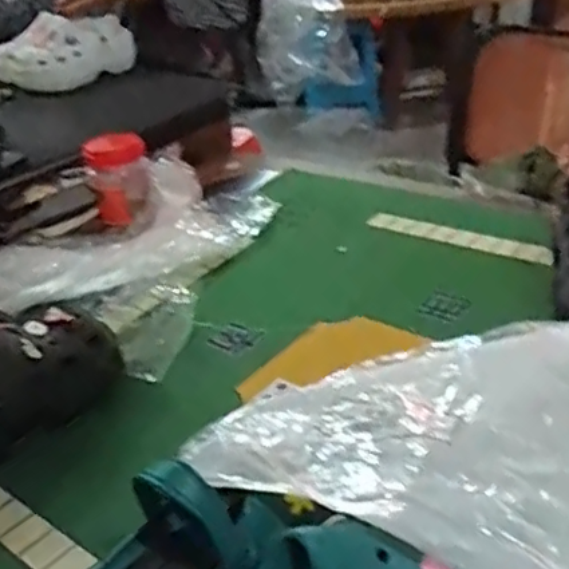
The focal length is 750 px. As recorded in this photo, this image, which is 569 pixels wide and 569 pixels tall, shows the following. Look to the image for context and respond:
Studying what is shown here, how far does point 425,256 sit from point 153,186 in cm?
40.4

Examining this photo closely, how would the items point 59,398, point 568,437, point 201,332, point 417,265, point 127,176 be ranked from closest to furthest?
point 568,437 → point 59,398 → point 201,332 → point 417,265 → point 127,176

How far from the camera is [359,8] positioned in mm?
2748

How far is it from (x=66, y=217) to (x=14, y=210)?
0.082m

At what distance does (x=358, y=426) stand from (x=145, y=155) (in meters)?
0.695

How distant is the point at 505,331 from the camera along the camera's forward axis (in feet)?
1.945

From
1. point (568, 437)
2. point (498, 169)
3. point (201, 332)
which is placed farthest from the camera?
point (498, 169)

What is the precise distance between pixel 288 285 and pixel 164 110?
33.94 inches

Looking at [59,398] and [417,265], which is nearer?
[59,398]

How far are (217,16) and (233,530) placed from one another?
51.82 inches

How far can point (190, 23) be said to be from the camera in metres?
1.539

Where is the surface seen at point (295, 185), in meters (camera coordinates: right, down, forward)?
(0.014, -0.145, 1.142)

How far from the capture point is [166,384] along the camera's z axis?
814 millimetres

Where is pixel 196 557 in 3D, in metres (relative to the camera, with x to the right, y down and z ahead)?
(-0.064, 0.197, 0.527)

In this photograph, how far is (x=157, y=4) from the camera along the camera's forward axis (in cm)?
146.1

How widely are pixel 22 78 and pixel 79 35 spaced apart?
0.134m

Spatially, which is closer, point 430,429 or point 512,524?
point 512,524

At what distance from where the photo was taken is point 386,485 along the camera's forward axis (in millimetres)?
472

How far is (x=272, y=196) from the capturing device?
1155mm

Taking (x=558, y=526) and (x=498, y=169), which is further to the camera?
(x=498, y=169)

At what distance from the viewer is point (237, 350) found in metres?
0.849

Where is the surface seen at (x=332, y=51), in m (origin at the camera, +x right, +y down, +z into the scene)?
(0.170, -0.841, 2.851)

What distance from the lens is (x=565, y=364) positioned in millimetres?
554
